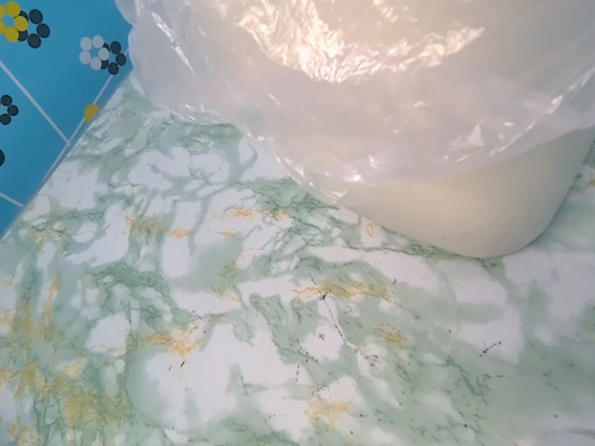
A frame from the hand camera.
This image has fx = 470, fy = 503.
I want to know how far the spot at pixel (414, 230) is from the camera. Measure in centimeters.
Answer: 31.2 cm.
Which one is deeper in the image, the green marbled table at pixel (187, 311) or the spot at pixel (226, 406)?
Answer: The green marbled table at pixel (187, 311).
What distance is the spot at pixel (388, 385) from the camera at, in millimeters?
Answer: 312 mm.
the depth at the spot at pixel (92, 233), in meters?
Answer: 0.493 m.
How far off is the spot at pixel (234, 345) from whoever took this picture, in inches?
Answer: 14.4 in.
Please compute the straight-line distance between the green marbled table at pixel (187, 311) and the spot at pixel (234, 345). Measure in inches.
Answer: 2.3 in.
